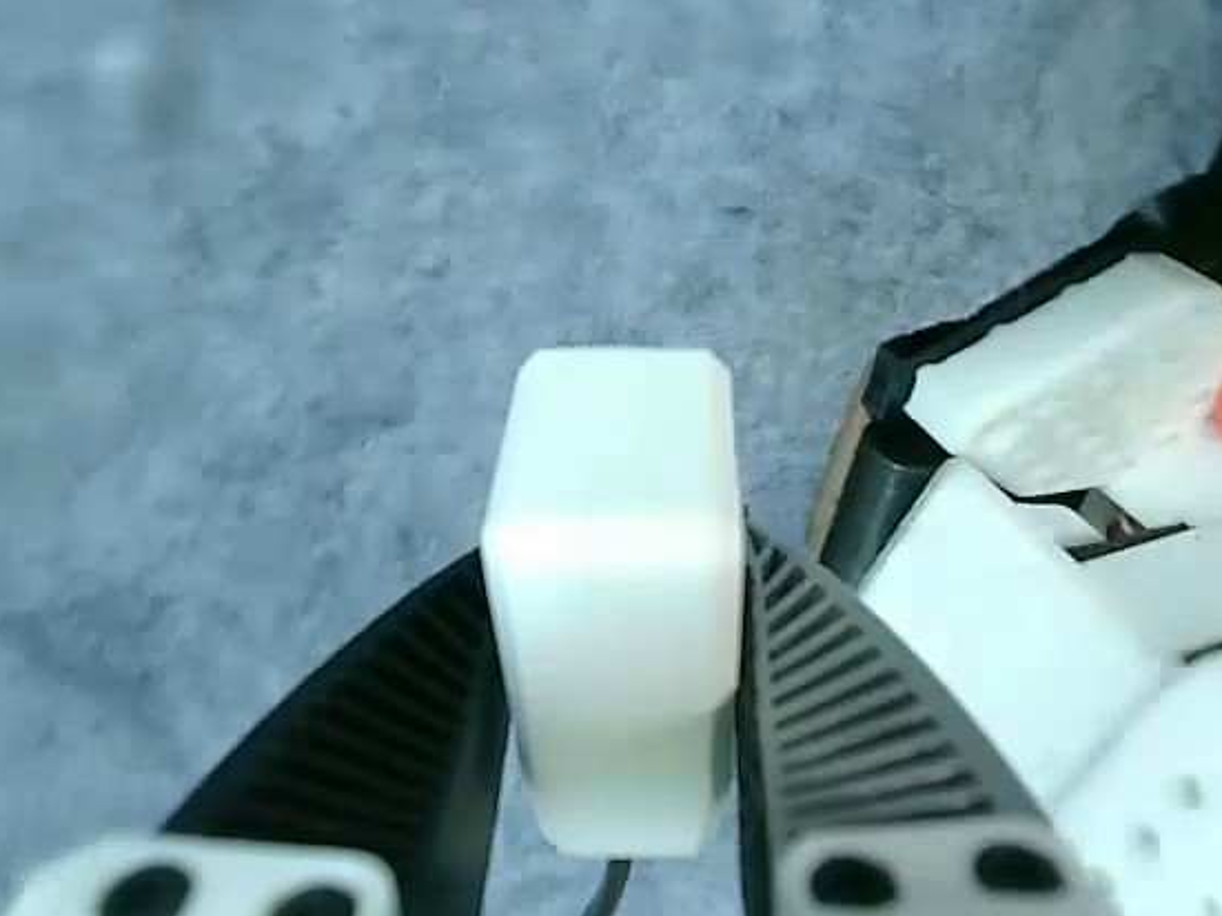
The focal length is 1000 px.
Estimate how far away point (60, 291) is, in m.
0.121
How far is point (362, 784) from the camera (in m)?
0.088
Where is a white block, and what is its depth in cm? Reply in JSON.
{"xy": [970, 584], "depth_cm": 17.5}
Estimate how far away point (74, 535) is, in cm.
13.9
